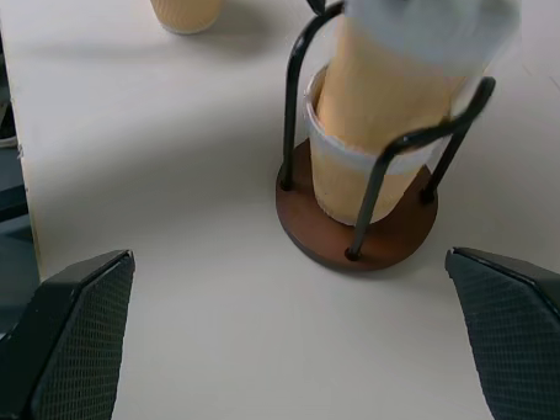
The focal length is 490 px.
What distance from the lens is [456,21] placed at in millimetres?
181

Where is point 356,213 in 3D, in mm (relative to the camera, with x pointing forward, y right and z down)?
(298, 46, 3)

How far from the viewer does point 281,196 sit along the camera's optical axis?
32.8 cm

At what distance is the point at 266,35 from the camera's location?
0.393 metres

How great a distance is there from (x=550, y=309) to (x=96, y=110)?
1.130 feet

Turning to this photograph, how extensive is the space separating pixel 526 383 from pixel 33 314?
77mm

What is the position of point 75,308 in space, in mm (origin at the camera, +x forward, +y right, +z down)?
(70, -31, 15)

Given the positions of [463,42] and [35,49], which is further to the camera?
[35,49]

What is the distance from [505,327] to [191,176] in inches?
10.85

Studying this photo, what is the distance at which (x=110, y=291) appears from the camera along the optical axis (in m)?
0.087

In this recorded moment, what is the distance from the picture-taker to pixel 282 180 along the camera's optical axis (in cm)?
32.3

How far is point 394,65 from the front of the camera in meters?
0.195

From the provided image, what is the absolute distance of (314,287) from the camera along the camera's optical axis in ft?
1.019

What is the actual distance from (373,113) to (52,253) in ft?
0.737

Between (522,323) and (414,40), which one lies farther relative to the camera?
(414,40)

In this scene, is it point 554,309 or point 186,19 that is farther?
point 186,19

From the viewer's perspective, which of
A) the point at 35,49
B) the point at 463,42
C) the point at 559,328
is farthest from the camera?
the point at 35,49

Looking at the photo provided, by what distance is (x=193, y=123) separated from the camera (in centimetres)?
35.5

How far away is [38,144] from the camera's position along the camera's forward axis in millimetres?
340

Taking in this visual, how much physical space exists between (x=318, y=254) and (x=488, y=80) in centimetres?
14.6

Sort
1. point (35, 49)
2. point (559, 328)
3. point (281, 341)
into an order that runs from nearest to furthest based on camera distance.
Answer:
point (559, 328), point (281, 341), point (35, 49)

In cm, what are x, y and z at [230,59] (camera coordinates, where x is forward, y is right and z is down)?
(38.1, -3.9, -11.8)

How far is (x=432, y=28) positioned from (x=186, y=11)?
0.244 m
